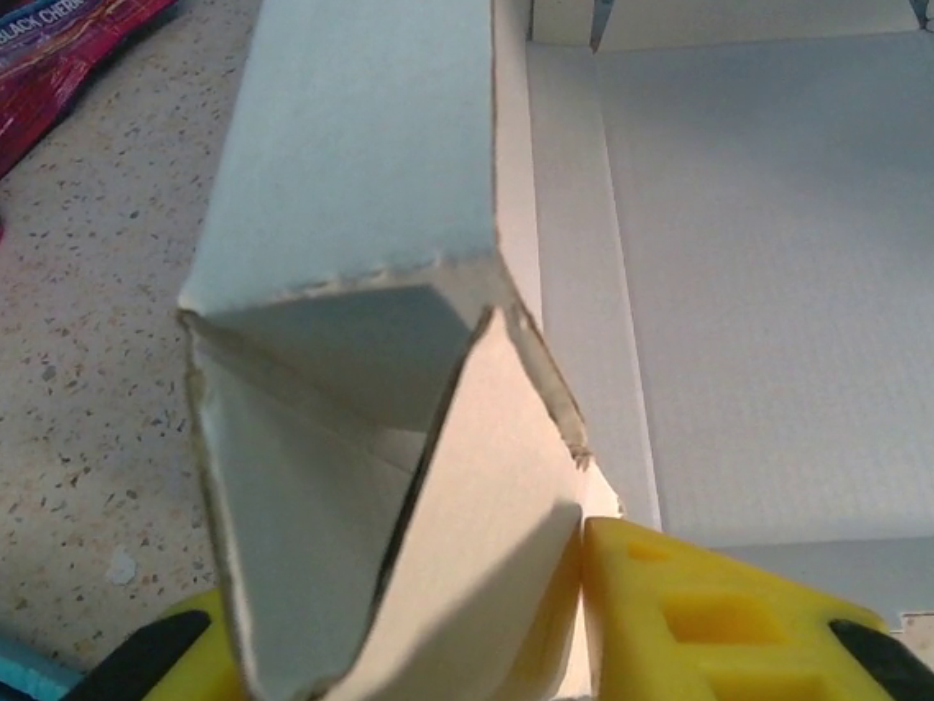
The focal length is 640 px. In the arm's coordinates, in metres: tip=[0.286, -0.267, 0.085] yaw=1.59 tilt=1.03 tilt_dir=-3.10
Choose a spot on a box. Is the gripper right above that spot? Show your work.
Box: pixel (755, 210)
Going straight down, the gripper lands at: (517, 552)
Offset right in the picture ~ 0.076 m
Offset up in the picture ~ 0.122 m
Picture right, in the arm's axes = (cos(yaw), sin(yaw)) = (cos(1.59), sin(1.59)) = (-0.019, 1.000)
Picture up, in the arm's axes = (-sin(yaw), cos(yaw)) = (-1.000, -0.019)
Move = offset right * picture right + offset up * picture up = 0.076 * (-0.019, 1.000) + 0.122 * (-1.000, -0.019) = (-0.123, 0.074) m
New position = tip + move = (0.286, -0.267) + (-0.123, 0.074) = (0.163, -0.193) m
Distance to move = sqrt((-0.123)**2 + 0.074**2) = 0.144 m
Lined up (within 0.02 m)? 0.144 >= 0.02, so no
